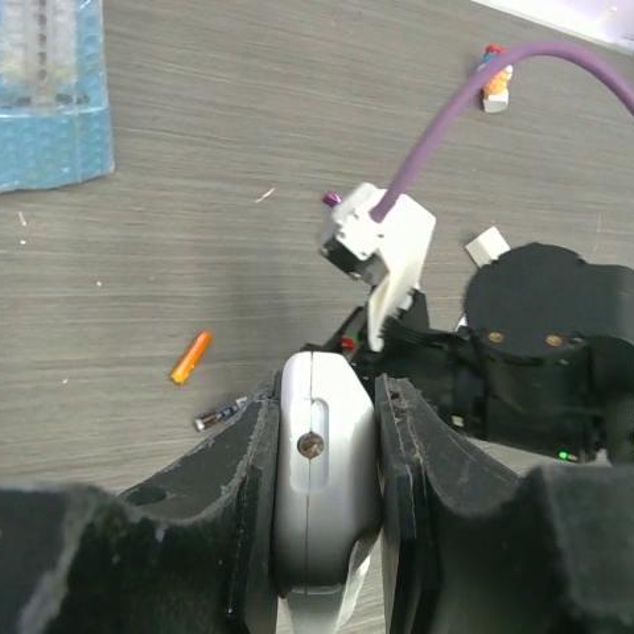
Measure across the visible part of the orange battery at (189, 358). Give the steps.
Physical span ≈ 4.3 cm
Edge pixels: (174, 382), (208, 331)
Apparent span = √((208 − 174)² + (382 − 331)²) = 61 px
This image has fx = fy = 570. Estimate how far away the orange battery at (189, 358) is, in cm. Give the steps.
Depth = focal length × physical span ÷ apparent span = 570 × 4.3 ÷ 61 = 40.2 cm
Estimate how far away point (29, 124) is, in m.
0.351
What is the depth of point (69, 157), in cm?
38.8
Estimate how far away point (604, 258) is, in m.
0.685
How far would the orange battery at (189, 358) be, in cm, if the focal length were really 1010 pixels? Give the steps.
Depth = focal length × physical span ÷ apparent span = 1010 × 4.3 ÷ 61 = 71.2 cm
